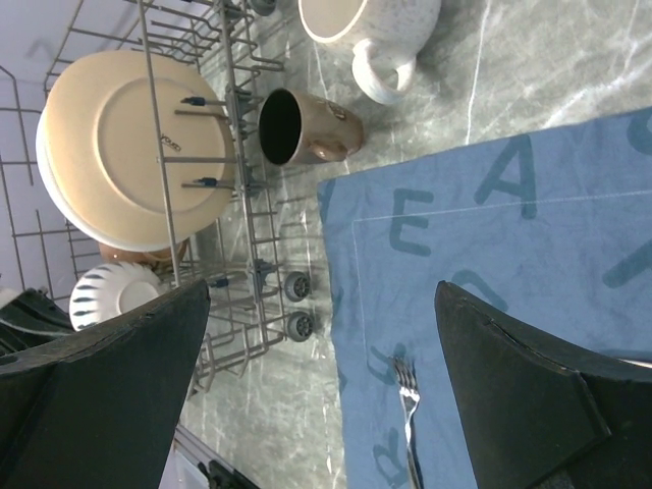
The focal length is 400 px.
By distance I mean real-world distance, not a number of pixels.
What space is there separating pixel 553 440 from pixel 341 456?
1.503ft

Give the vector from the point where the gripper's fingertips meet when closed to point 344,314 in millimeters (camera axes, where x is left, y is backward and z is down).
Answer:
(-17, -279, 58)

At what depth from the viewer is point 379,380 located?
15.80 inches

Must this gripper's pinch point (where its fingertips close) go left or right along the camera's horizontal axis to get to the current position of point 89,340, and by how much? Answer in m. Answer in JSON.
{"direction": "left", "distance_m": 0.050}

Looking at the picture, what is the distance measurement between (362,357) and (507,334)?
0.339 meters

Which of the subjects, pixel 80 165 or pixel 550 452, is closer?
pixel 550 452

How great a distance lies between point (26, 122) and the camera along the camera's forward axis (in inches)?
28.61

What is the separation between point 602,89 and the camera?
244mm

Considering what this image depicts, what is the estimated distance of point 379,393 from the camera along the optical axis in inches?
15.91

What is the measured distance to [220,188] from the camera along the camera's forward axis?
0.453 meters

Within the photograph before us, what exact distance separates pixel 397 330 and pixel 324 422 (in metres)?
0.190

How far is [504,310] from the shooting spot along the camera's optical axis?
0.300 meters

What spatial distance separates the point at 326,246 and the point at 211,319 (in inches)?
13.66

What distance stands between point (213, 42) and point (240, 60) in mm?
57

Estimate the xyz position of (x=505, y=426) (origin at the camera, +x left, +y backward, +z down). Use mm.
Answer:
(-38, -88, 41)

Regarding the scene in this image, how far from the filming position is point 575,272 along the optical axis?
26.0cm

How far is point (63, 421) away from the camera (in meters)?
0.073

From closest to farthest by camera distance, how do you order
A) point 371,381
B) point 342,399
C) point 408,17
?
point 408,17 < point 371,381 < point 342,399

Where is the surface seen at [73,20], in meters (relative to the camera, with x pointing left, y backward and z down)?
(0.354, -0.539, -0.302)

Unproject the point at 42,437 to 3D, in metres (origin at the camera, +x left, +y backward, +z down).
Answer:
(0.050, -0.068, 0.033)

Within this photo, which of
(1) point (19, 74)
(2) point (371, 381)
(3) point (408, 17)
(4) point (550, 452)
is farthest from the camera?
(1) point (19, 74)

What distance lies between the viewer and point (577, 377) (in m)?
0.063

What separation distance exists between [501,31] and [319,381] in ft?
1.319

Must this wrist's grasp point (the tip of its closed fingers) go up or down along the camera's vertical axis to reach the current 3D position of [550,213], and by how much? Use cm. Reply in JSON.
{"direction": "up", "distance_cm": 3.8}

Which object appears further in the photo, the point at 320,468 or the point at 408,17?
the point at 320,468

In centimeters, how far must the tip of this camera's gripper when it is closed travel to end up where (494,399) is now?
7.3

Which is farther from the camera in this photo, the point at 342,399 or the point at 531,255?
the point at 342,399
